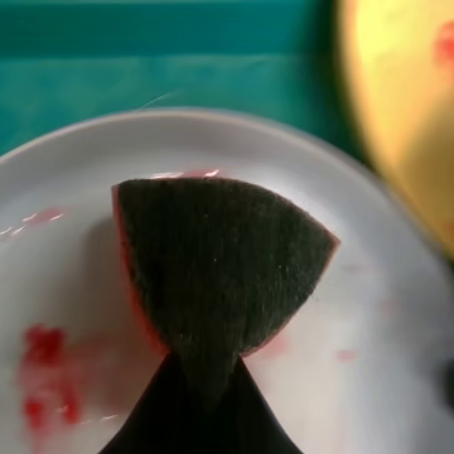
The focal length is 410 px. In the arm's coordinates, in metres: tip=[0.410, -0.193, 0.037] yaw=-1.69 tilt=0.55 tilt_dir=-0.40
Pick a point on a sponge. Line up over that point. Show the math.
Sponge: at (218, 264)
Where the gripper would land: (197, 373)
Gap right in the image ≈ 0.002 m
Gap up in the image ≈ 0.025 m
Image right, in the arm's axes = (cos(yaw), sin(yaw)) = (cos(-1.69), sin(-1.69)) = (-0.119, -0.993)
Image up, in the arm's axes = (-sin(yaw), cos(yaw)) = (0.993, -0.119)
Move = gap right × image right + gap up × image up = 0.002 × (-0.119, -0.993) + 0.025 × (0.993, -0.119) = (0.025, -0.005) m
Goal = tip + move = (0.410, -0.193) + (0.025, -0.005) = (0.435, -0.198) m
Distance to move = √(0.025² + (-0.005)²) = 0.025 m
Lined up before the move (within 0.02 m)? 0.025 ≥ 0.02, so no
